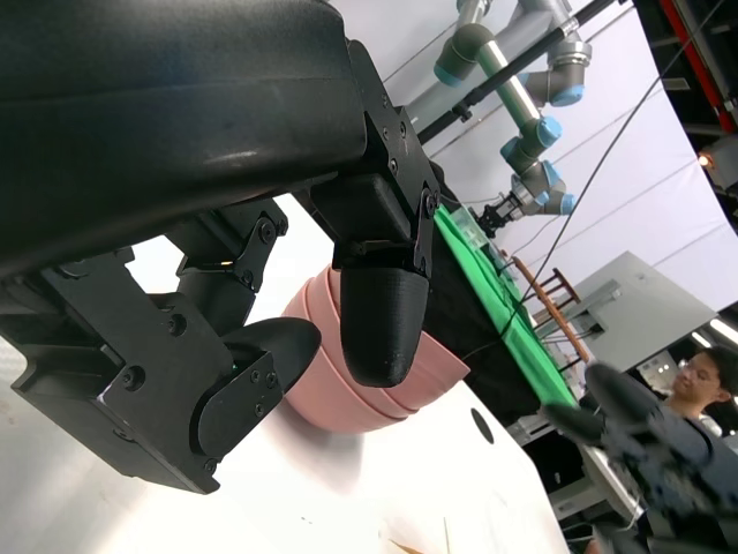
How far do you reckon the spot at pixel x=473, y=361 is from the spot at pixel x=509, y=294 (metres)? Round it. 0.32 metres
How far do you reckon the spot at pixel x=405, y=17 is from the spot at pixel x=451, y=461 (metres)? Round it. 2.71 metres
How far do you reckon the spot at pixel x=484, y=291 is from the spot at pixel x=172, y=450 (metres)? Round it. 1.03 metres
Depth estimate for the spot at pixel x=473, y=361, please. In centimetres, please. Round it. 115 centimetres
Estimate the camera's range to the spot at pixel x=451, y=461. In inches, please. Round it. 20 inches
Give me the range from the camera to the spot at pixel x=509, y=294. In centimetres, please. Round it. 138 centimetres
